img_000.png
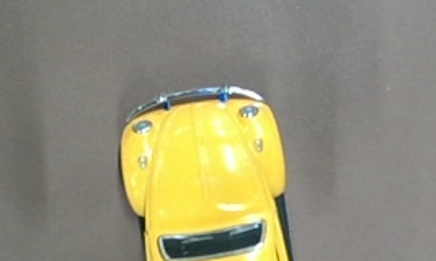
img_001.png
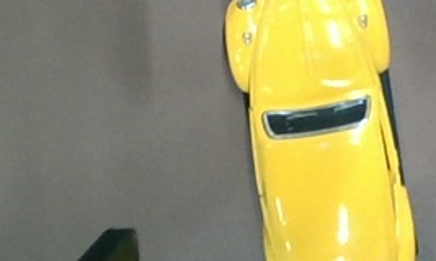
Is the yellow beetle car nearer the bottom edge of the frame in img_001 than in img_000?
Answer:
no
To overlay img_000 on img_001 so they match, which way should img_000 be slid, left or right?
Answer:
right
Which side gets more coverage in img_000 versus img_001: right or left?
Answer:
right
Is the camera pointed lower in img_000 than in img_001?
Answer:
no
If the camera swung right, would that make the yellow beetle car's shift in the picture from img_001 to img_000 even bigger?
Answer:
yes
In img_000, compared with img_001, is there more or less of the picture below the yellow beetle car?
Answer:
less
